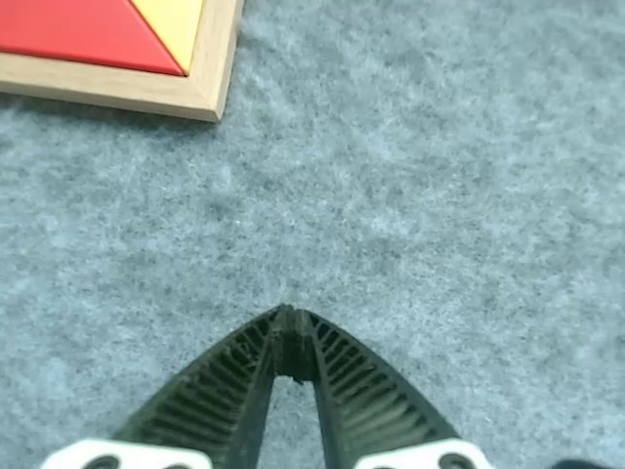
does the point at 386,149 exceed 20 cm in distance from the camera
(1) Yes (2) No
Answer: 2
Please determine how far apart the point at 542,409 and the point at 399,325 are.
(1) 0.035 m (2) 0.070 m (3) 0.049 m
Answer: 3
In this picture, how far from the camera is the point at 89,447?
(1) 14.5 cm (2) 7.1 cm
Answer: 2
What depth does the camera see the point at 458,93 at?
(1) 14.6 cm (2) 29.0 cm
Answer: 1
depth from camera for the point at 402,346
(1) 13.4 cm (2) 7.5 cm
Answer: 1
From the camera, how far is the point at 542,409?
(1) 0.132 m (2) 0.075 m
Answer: 1
